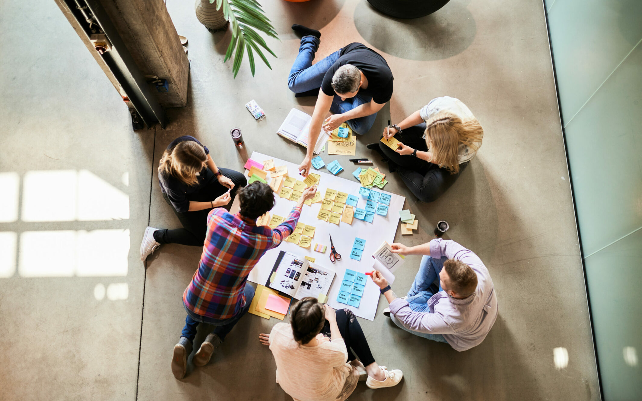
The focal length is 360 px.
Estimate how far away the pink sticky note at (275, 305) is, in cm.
298.6
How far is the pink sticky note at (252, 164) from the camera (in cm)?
334.0
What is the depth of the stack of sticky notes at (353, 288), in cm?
299.0
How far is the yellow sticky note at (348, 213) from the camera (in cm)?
317.6
